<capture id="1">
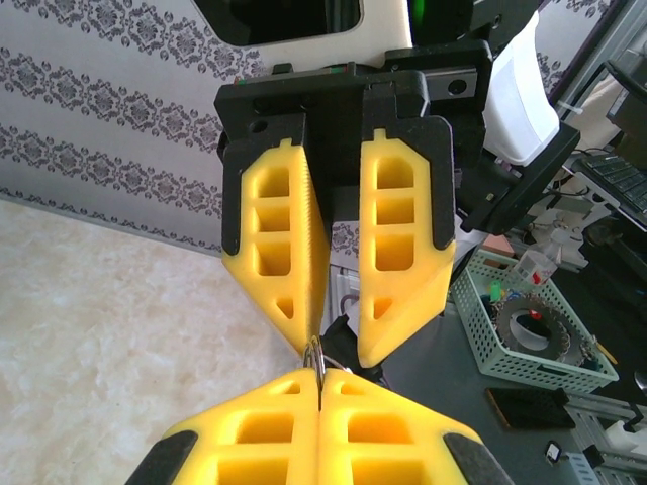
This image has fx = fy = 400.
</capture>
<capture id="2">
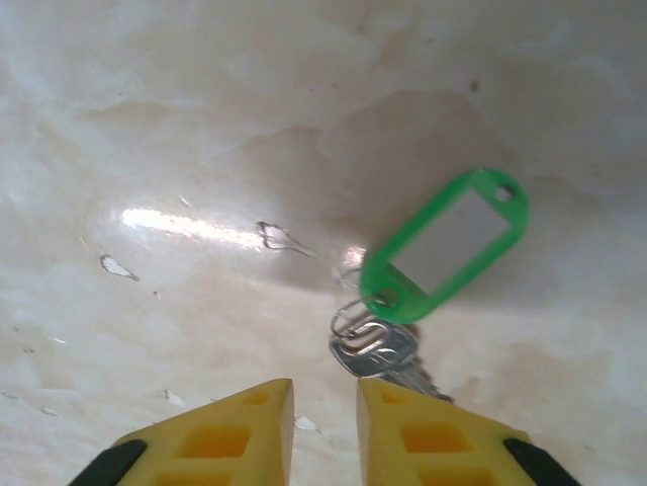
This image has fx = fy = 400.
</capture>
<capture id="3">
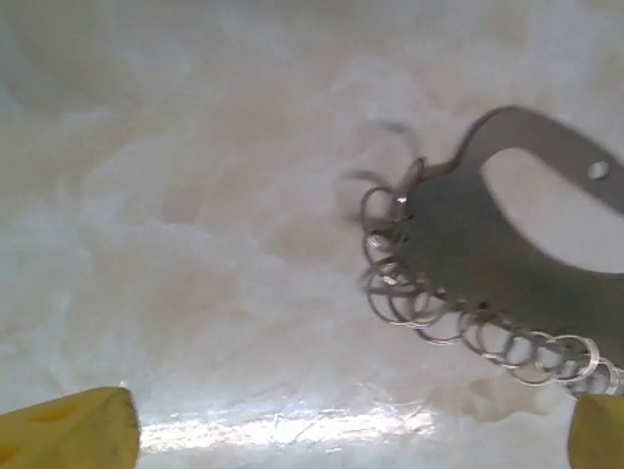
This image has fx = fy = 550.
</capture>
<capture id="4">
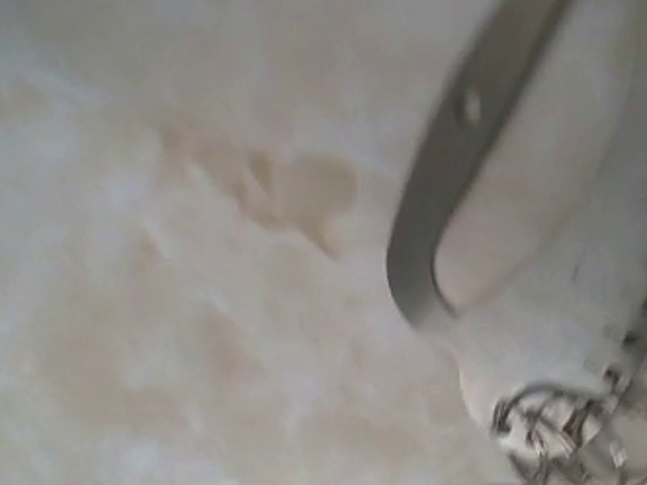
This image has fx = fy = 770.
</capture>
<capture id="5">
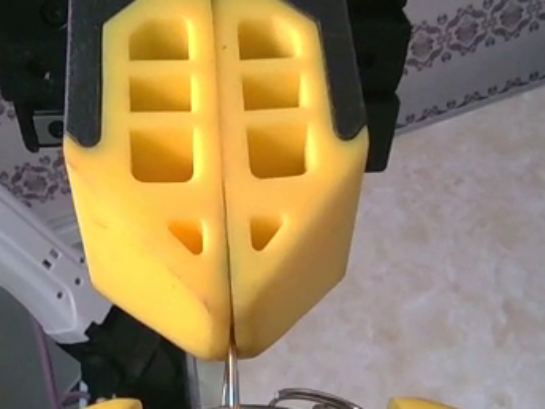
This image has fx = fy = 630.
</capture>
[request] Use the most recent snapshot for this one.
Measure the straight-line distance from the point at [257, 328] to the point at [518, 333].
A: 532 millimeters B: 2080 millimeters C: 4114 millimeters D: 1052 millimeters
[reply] A
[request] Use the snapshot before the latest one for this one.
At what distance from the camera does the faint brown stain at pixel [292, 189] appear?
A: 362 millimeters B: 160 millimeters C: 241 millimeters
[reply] C
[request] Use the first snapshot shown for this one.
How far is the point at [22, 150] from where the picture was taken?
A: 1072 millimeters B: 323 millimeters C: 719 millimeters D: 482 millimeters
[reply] C
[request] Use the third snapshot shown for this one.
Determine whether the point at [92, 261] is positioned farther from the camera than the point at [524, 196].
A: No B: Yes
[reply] A
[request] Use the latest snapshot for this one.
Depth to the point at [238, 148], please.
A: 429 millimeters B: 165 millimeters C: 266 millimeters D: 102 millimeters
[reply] D
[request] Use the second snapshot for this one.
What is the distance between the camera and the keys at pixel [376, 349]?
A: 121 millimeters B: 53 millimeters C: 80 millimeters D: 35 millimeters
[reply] A
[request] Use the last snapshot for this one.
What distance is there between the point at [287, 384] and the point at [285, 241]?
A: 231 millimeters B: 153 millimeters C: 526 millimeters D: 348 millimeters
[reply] C
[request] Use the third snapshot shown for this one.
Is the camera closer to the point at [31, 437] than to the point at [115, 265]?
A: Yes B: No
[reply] A
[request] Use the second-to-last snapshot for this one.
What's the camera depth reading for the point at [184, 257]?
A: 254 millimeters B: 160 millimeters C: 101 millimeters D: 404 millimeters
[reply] A
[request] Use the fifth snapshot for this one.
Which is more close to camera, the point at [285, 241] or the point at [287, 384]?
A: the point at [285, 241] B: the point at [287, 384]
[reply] A
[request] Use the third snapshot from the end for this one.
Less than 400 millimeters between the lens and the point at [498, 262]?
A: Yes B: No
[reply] A
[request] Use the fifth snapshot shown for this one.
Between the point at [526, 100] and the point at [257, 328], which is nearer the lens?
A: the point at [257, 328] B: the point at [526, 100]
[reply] A
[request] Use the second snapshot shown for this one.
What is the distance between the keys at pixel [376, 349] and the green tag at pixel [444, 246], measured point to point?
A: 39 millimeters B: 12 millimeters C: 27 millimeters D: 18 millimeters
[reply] A
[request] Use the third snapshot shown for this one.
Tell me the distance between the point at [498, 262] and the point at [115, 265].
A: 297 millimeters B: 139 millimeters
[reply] B
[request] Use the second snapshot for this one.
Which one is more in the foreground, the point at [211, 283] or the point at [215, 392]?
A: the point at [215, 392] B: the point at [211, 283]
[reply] B
